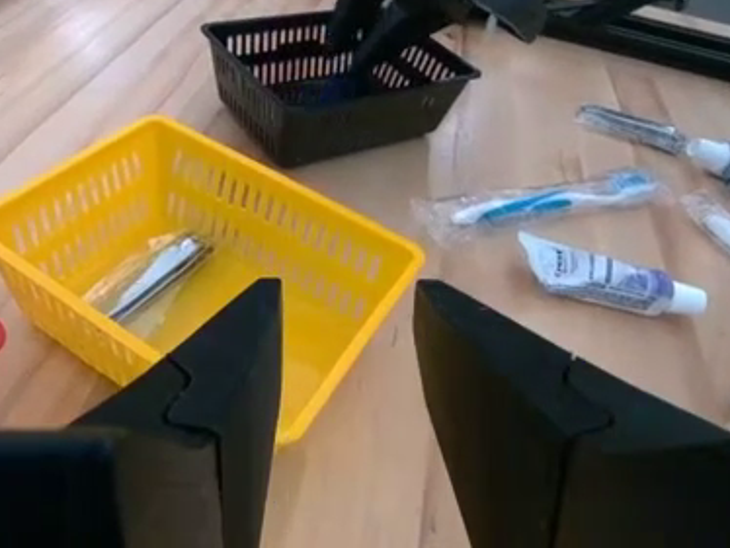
**left/right distance from the fingertips to the larger yellow bin seen at [194, 264]
(in millimeters) Digits only. Positive means right.**
-60

**Does the TCP fall short of the larger yellow bin seen at [194, 264] after 84 mm along its heading? Reply YES or NO.**
YES

